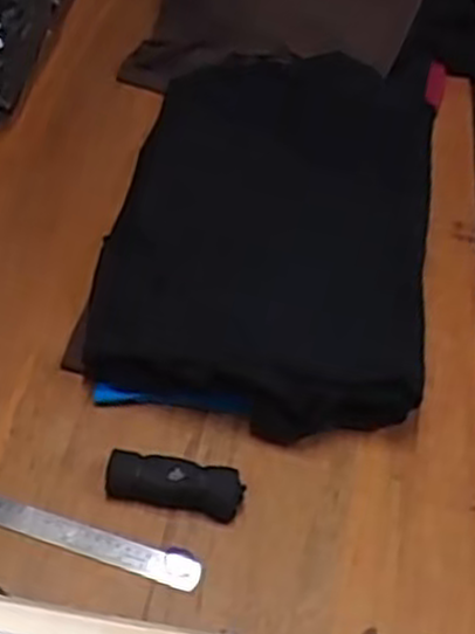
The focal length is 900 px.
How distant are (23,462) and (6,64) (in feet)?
1.692

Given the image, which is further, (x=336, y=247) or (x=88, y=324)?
(x=336, y=247)

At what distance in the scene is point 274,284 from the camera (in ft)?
3.043

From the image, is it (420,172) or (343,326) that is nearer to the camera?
(343,326)

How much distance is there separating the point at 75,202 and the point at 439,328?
0.447 metres

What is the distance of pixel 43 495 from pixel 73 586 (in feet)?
0.311

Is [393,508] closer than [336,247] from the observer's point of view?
Yes

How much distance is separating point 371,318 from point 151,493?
0.936ft

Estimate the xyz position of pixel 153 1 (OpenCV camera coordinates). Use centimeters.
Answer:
(-12.2, -44.5, 135.7)

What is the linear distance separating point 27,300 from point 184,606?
398 mm

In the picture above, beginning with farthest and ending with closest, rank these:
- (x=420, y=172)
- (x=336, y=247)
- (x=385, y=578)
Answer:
(x=420, y=172) > (x=336, y=247) > (x=385, y=578)

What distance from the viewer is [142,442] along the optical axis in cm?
89.1

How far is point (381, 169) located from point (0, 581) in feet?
2.528

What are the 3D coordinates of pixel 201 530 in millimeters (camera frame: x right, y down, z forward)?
(-33, 199, 822)

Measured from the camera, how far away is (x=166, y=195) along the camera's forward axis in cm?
98.7

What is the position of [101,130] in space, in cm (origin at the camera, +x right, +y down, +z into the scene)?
(-17.3, -23.2, 117.0)

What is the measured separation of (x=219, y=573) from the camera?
793 mm

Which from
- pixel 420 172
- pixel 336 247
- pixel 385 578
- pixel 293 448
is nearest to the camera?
pixel 385 578

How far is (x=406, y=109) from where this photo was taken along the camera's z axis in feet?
4.198

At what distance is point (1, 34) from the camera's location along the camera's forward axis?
43.73 inches

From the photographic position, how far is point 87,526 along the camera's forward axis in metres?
0.805

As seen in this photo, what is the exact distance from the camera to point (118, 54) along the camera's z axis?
1296 millimetres

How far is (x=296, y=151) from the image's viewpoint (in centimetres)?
125.2
